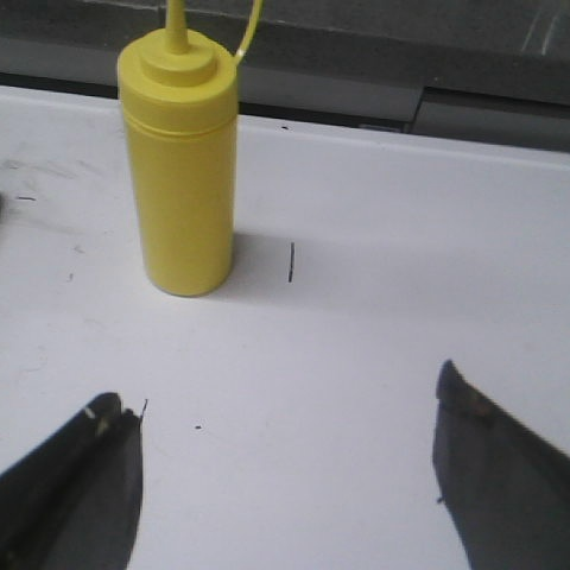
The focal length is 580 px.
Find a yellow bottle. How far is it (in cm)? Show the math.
Location: (176, 76)
Endpoints: (127, 137), (235, 149)
Size in pixels = sqrt((235 - 127)^2 + (149 - 137)^2) = 109 px
Physical size ≈ 5.7 cm
Distance = focal length * physical size / size in pixels = 580 * 5.7 / 109 = 30.3 cm
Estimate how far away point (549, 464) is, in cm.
8.1
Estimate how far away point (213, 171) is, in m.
0.32
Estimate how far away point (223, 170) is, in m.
0.32
